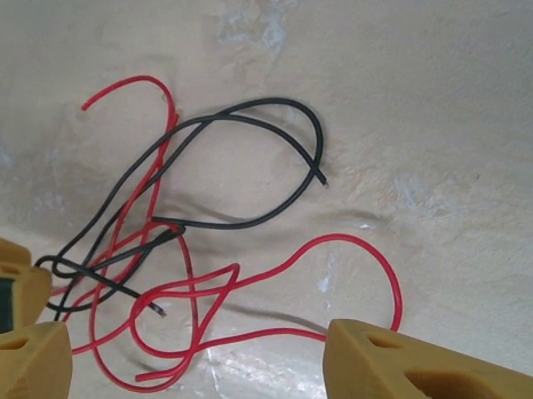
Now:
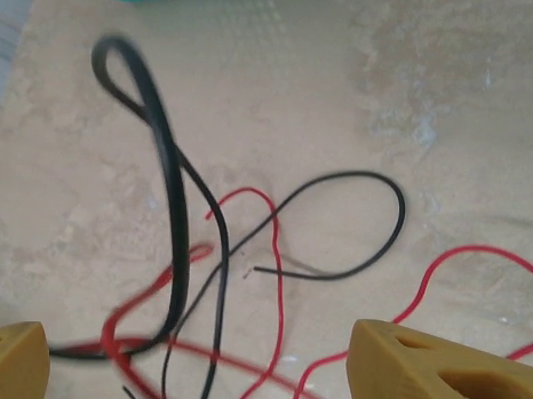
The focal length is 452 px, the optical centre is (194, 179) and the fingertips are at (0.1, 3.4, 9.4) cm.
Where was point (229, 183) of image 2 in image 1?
[82, 122]
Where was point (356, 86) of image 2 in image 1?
out of view
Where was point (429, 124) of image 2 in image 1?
[278, 22]
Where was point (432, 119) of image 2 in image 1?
[281, 16]
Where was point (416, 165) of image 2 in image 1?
[269, 71]
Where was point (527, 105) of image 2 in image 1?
out of view
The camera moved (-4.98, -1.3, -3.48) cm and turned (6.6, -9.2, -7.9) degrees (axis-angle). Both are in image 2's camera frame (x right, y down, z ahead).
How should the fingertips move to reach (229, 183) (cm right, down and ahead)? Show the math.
Same point in image 1: (82, 122)
Lens distortion: small
Without the rotation = (82, 122) rotated by (-6.6, 9.2, 7.9) degrees = (162, 166)
Disparity in x = 162 − 229 = -67 px
Pixels from centre = 162 − 194 = -32 px
Depth = (focal length × move right − pixels from centre × move ahead) ÷ disparity = (452 × (-4.98) − (-32) × (-3.48)) ÷ (-67) = (-2250.96 − 111.36) ÷ (-67) = -2362.32 ÷ (-67) = 35.3 cm
Right of the camera = (x − centre x) × depth ÷ focal length = (229 − 194) × 35.3 ÷ 452 = 2.7 cm
Down from the camera = (y − centre y) × depth ÷ focal length = (183 − 179) × 35.3 ÷ 452 = 0.3 cm
Offset = (right, down, depth) − fingertips = (2.7, 0.3, 35.3) − (0.1, 3.4, 9.4) = (2.6, -3.1, 25.9) cm
Would closing now pinch that exact spot? no
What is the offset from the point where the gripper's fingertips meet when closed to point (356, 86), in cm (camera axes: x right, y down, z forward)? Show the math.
Same point in image 1: out of view, so can't triangulate
Estimated depth ≈ 30.4 cm
Right of the camera = (x − centre x) × depth ÷ focal length = (356 − 194) × 30.4 ÷ 452 = 10.9 cm
Down from the camera = (y − centre y) × depth ÷ focal length = (86 − 179) × 30.4 ÷ 452 = -6.3 cm
Offset = (right, down, depth) − fingertips = (10.9, -6.3, 30.4) − (0.1, 3.4, 9.4) = (10.8, -9.7, 21.0) cm
Would closing now pinch that exact spot? no
